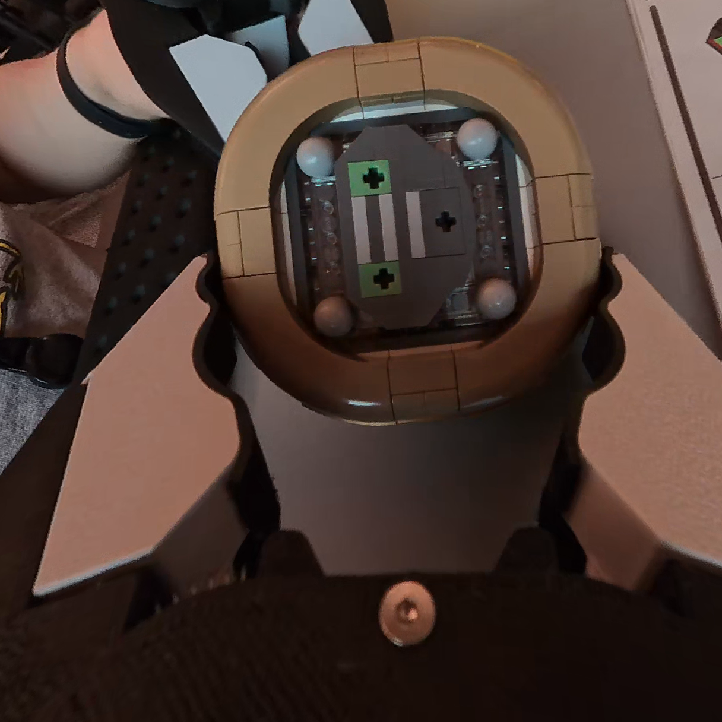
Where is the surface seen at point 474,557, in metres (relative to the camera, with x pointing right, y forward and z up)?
(0.035, 0.145, -0.054)

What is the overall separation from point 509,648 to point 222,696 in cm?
2.8

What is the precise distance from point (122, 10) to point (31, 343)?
0.191 m

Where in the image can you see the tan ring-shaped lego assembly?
(404, 229)

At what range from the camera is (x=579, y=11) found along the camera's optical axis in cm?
16.6

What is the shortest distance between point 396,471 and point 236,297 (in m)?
0.081

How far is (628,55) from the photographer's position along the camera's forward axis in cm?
15.0

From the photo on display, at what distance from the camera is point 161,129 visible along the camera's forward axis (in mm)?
290

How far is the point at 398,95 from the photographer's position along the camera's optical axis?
10.9cm

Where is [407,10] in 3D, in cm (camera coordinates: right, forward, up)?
(2.7, 22.9, 19.1)

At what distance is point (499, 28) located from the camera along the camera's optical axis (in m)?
0.189

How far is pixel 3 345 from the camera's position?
27.6cm

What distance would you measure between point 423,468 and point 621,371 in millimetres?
88

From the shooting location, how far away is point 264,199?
0.379 feet

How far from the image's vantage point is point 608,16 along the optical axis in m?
0.158
